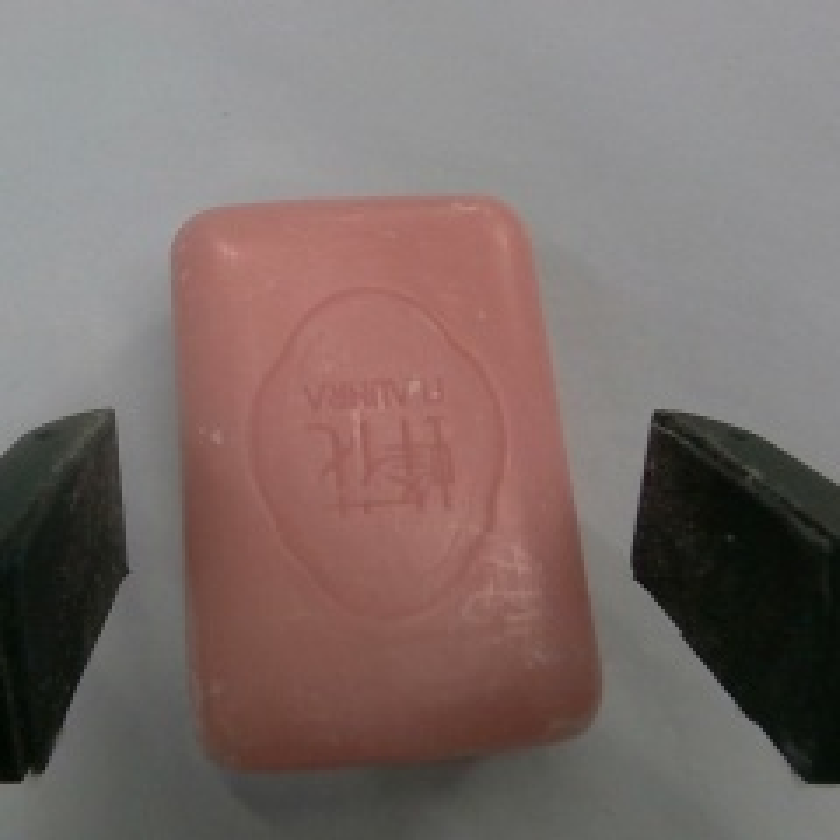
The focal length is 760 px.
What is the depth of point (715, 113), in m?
0.141
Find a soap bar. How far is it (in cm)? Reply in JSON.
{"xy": [376, 474], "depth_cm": 9.5}
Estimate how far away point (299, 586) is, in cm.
9.2
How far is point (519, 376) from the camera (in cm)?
9.9
